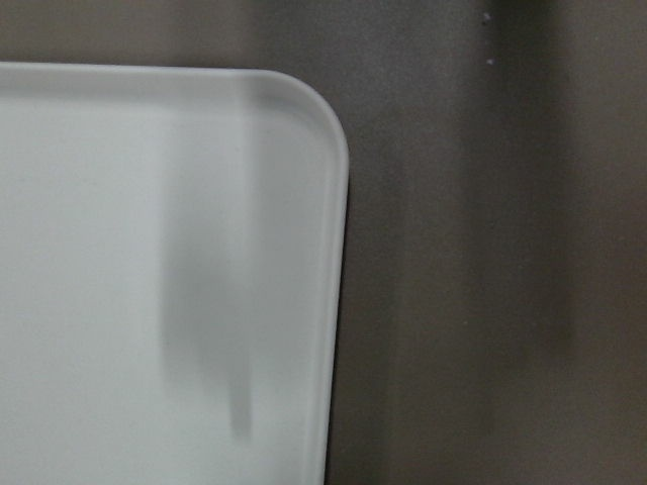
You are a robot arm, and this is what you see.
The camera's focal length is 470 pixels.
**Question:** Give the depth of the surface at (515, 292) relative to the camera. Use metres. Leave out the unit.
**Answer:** 0.167

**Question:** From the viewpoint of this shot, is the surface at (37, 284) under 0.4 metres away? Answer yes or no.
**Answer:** Yes

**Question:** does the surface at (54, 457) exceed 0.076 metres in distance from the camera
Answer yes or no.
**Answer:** Yes

